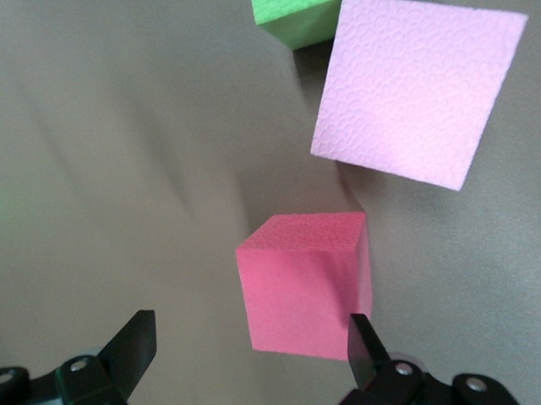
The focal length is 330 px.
Prompt: how to center the jaws on the green block at (x=301, y=23)? left or right, up or down, how much
(in m) Roughly is fine. Number only. Use signs: + is right and down.
Response: 0.02, -0.14

Prompt: Give the distance from the end effector fingertips to the pale pink block at (x=418, y=69). (in m) Roughly is fine. Number only.
Response: 0.14

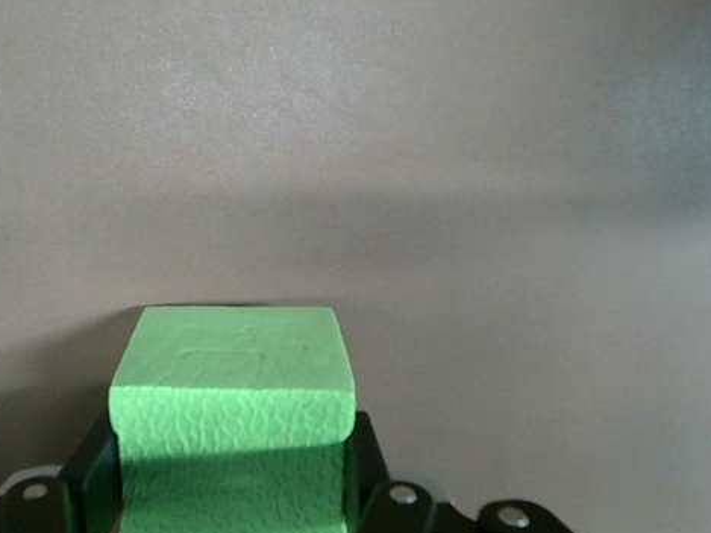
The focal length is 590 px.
Prompt: Give the distance from the end effector fingertips to the green block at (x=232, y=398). (in m) Roughly is fine. Number only.
Response: 0.04

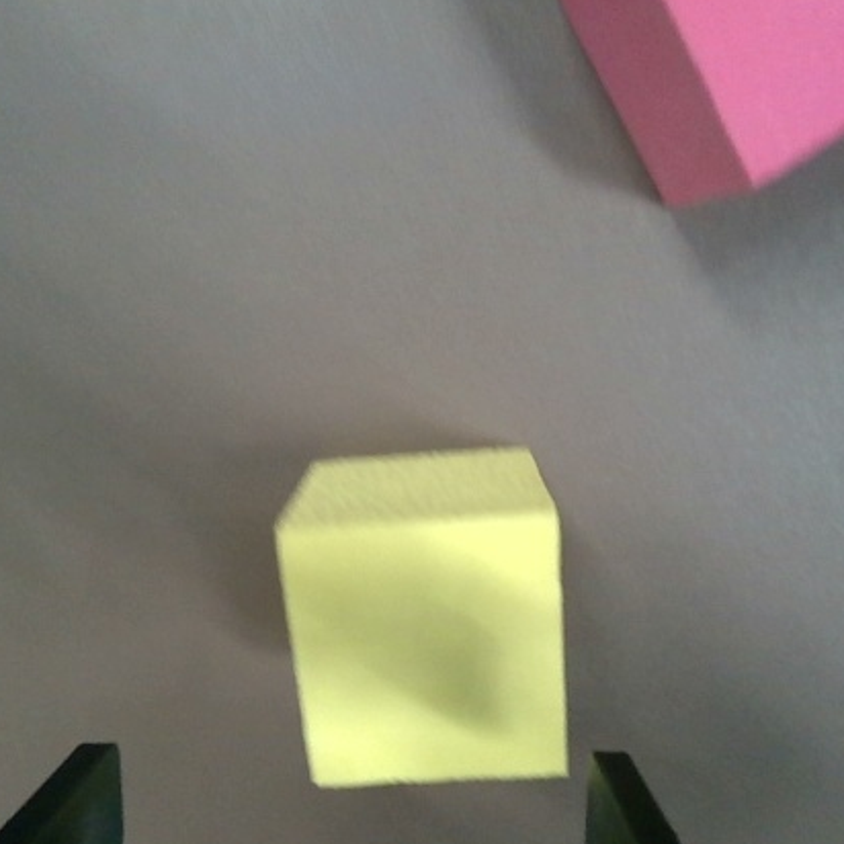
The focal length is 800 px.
Prompt: Give the distance from the end effector fingertips to the yellow block at (x=420, y=558). (in m) Roughly is fine. Number only.
Response: 0.05

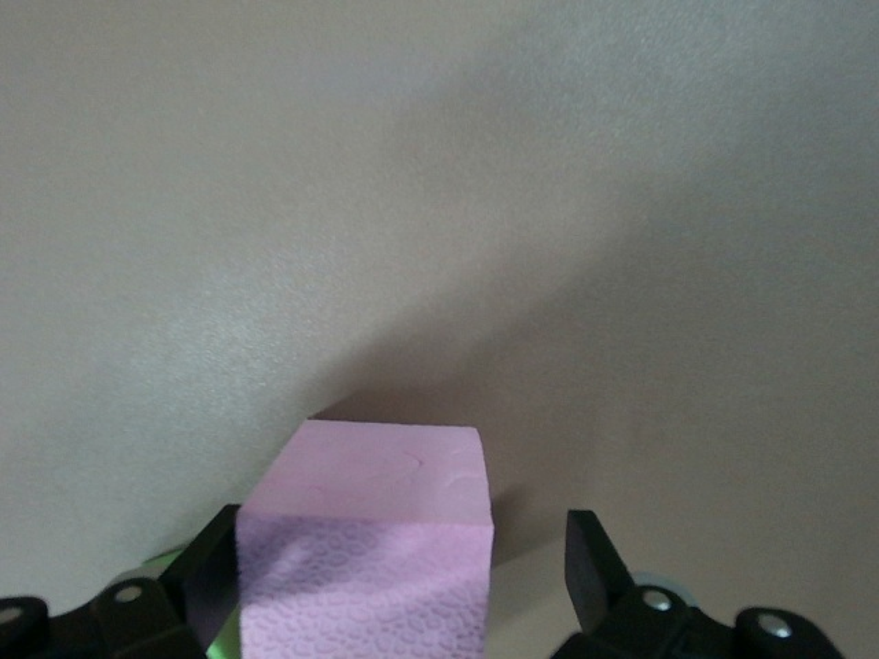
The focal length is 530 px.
Prompt: Give the distance from the end effector fingertips to the pink block. (in m) Roughly is fine. Number only.
Response: 0.05

